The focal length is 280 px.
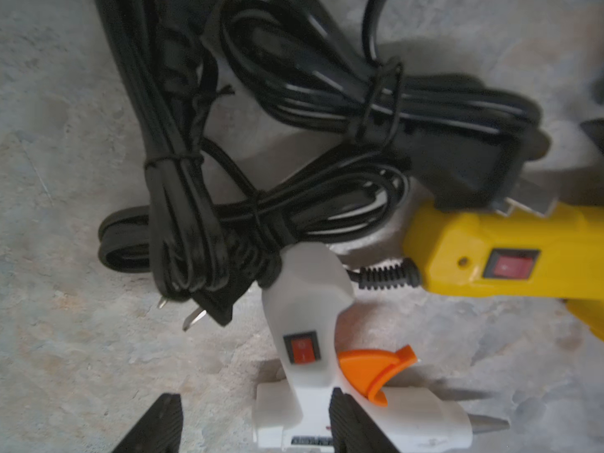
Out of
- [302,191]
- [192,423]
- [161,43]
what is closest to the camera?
[161,43]

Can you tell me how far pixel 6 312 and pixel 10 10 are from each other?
116mm

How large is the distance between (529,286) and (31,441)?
0.260 m

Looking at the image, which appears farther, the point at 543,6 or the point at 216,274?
the point at 543,6

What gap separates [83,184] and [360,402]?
14.0cm

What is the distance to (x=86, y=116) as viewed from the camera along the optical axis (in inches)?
3.46

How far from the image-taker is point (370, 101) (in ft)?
0.248

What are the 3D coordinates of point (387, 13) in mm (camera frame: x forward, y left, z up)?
(92, -24, 59)

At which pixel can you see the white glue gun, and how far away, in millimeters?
(304, 313), 85 millimeters

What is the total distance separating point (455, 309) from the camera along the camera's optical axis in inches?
5.29

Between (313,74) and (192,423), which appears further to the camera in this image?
(192,423)

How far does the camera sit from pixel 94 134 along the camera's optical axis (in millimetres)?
90

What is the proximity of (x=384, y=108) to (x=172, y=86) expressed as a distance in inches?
2.08

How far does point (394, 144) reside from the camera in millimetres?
81

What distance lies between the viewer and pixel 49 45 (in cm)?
8.0

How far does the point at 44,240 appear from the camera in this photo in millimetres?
99

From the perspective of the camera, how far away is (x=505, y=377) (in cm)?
15.3

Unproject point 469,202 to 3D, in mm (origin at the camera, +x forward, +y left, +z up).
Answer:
(84, -44, 6)
